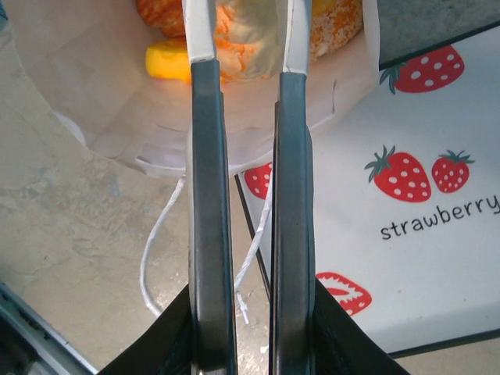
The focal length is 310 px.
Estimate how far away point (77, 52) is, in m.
0.207
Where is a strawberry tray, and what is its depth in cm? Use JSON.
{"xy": [407, 169], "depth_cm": 30.3}
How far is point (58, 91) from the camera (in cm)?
19.2
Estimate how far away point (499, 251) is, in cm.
27.4
